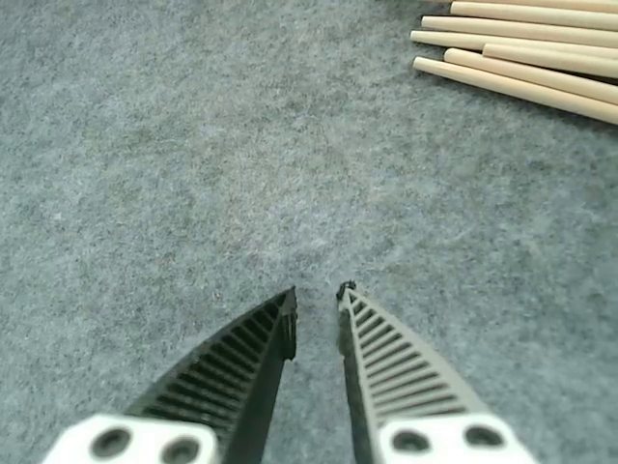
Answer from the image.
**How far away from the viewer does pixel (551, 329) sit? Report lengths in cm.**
13.6

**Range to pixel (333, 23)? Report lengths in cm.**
19.9

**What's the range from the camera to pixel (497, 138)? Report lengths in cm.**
15.9

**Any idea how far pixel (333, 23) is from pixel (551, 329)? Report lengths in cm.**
15.4

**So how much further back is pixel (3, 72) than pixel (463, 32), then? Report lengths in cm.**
9.8

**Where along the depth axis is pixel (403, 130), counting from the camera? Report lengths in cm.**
17.3

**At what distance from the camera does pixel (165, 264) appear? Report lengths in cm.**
19.0

